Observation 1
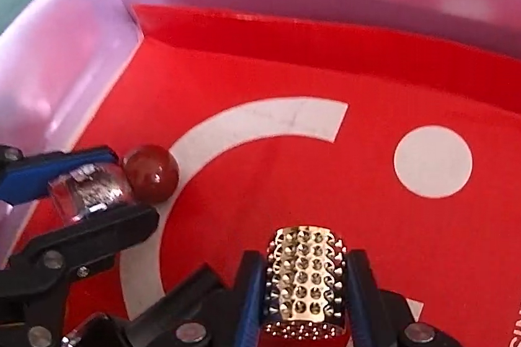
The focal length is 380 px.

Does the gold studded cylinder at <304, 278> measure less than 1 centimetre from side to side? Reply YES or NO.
NO

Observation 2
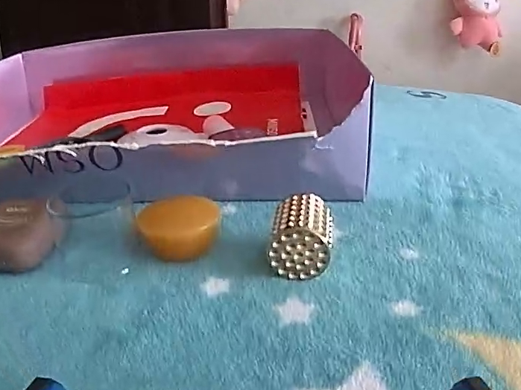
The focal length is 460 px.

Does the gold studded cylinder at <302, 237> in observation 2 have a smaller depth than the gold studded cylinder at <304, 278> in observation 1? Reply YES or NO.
NO

